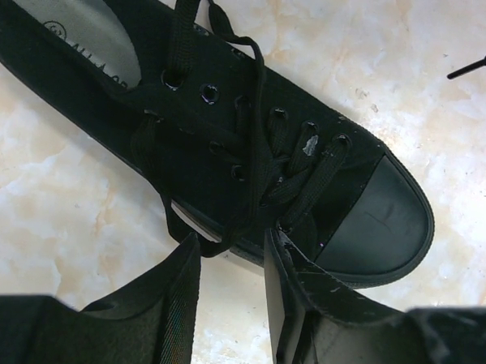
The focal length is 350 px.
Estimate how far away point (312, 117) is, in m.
0.17
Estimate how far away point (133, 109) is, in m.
0.14
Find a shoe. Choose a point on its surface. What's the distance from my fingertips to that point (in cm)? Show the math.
Where the fingertips would meet: at (236, 240), depth ≈ 14.9 cm
Shoe: at (252, 158), depth ≈ 15.4 cm
Ahead = object depth - fingertip depth = 15.4 - 14.9 = 0.5 cm
Right of the fingertips ≈ 0.7 cm
Down from the fingertips ≈ -3.5 cm
Total distance = sqrt(ahead^2 + right^2 + down^2) = sqrt(0.5^2 + 0.7^2 + (-3.5)^2) = 3.6 cm
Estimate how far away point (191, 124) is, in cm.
14.5
